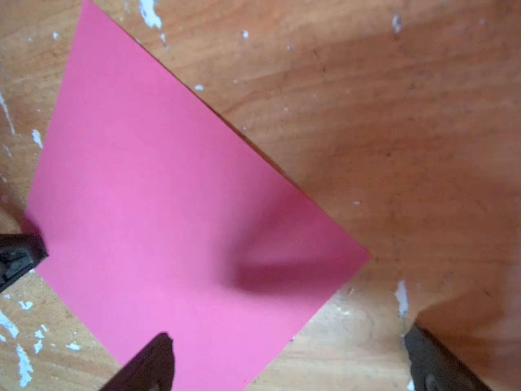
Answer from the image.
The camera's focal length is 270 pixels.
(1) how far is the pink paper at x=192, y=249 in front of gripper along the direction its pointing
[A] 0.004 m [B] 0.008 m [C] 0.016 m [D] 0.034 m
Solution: D
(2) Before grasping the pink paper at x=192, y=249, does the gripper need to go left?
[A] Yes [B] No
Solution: A
